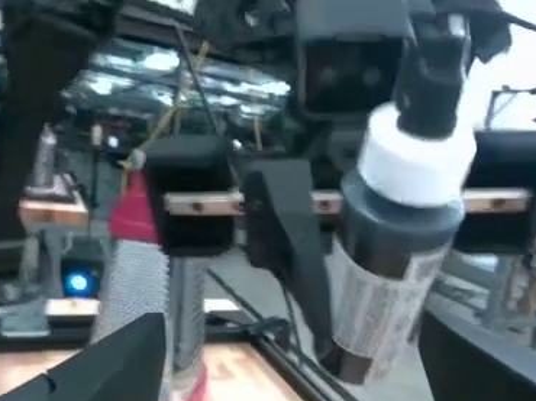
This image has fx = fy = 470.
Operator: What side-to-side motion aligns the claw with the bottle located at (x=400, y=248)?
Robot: 0.026m right
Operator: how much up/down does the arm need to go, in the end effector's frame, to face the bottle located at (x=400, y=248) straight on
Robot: 0.014m up
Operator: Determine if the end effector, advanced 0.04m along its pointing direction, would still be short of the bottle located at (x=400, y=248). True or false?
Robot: False
